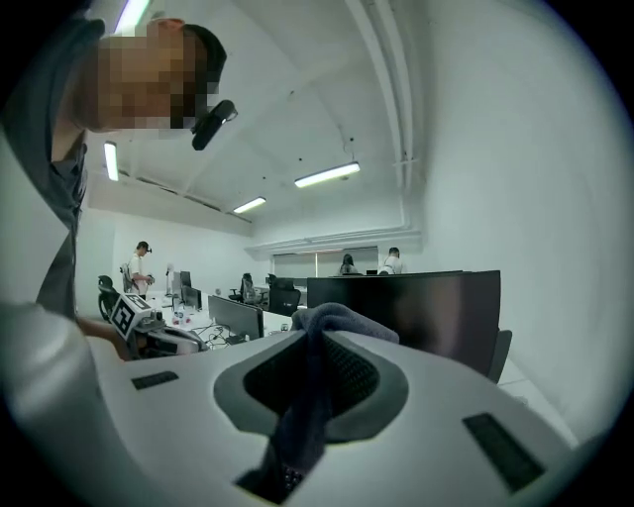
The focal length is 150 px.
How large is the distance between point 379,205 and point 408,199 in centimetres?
63.6

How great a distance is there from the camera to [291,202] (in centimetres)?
402.0

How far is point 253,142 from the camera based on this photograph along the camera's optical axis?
6.822 ft

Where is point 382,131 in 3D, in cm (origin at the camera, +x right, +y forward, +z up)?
(102.0, 184.7, 195.5)

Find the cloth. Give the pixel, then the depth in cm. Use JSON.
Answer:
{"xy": [314, 372], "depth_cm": 9.6}

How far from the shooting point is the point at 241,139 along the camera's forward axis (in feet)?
6.490

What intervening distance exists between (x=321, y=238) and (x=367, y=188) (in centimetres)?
156.9

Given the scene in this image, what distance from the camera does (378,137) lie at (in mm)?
1966

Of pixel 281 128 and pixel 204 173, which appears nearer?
pixel 281 128

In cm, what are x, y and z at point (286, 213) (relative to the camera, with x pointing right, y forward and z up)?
(-92.2, 423.5, 122.0)

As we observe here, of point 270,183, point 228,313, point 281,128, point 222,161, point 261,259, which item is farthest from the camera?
point 261,259

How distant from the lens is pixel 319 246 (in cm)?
385.9

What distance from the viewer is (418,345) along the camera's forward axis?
1.102 ft

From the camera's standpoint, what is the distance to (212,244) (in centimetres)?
380.3

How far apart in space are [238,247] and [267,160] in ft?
9.863

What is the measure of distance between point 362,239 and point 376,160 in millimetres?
1686

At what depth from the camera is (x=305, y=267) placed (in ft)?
14.120

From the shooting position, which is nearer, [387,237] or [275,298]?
[275,298]
